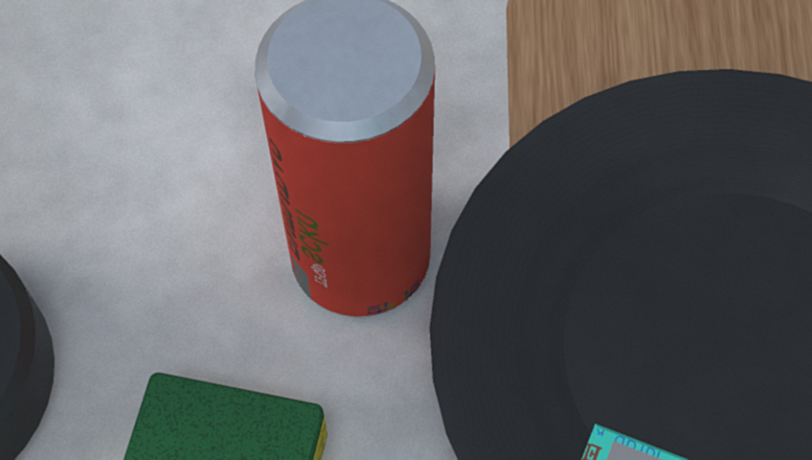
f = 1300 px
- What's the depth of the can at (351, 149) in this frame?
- I'd say 37.3 centimetres.
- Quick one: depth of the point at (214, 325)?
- It's about 48.5 centimetres away.
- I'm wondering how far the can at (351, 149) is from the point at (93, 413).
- Approximately 16.3 centimetres.
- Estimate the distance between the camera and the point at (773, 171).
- About 50.4 centimetres from the camera.
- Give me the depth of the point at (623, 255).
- The point at (623, 255) sits about 49.2 centimetres away.
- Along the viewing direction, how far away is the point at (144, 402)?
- Close to 44.3 centimetres.
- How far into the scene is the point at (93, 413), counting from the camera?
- About 46.9 centimetres from the camera.
